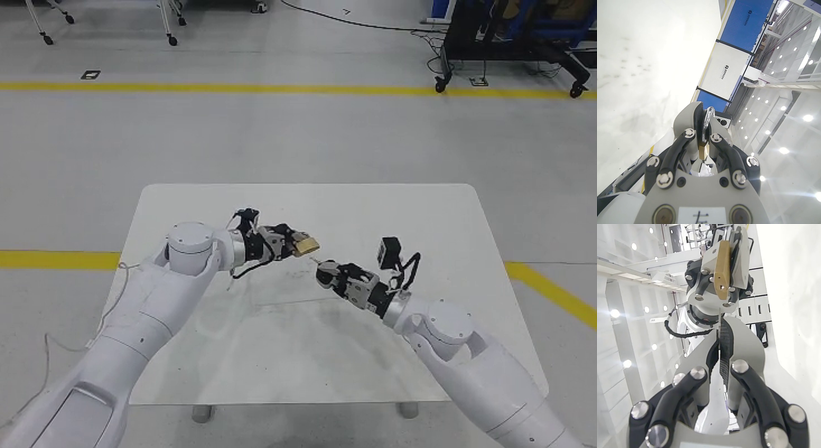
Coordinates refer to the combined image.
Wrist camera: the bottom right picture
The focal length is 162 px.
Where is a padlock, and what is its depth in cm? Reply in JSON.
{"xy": [722, 269], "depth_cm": 16.4}
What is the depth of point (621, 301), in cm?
469.7
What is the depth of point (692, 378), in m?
0.09
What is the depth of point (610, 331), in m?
4.22
